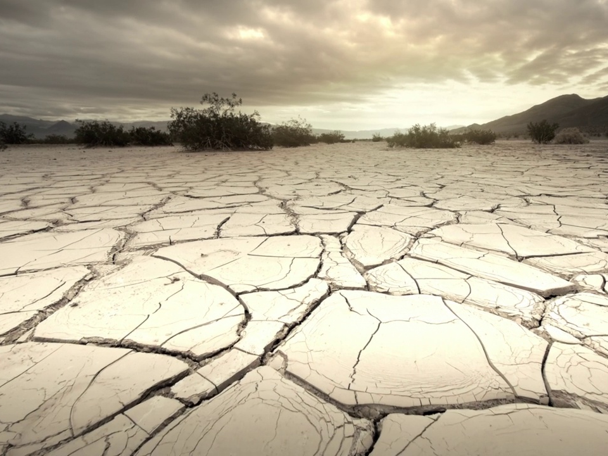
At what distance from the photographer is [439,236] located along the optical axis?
206 centimetres

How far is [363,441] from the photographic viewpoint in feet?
2.47

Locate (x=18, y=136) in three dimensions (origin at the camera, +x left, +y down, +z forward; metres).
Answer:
(11.55, -3.76, 14.87)

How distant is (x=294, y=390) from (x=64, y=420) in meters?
0.57

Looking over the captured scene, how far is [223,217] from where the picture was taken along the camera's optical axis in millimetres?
2739

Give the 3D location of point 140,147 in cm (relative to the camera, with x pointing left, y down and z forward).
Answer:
(618, -309, 1342)

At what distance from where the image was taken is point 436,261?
1.68 m

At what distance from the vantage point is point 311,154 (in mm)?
9587

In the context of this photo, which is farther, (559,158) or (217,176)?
(559,158)

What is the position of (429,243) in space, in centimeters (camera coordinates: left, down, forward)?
(-78, 10, 194)

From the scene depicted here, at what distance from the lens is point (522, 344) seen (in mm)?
1023

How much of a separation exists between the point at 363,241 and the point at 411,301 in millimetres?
753

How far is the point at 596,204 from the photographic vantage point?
2.64 m

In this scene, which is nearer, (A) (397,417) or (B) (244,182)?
(A) (397,417)

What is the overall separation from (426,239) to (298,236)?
0.83 meters

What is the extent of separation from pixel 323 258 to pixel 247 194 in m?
2.06

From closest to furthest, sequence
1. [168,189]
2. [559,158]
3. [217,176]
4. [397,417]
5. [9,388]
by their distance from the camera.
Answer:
[397,417], [9,388], [168,189], [217,176], [559,158]

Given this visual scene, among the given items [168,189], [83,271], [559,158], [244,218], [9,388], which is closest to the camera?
[9,388]

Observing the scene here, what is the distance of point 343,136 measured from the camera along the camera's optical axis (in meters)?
20.6

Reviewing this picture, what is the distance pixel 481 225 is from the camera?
2228 mm

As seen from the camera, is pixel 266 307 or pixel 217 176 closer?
pixel 266 307

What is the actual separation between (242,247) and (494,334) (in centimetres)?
143

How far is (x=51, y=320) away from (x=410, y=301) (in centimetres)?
139
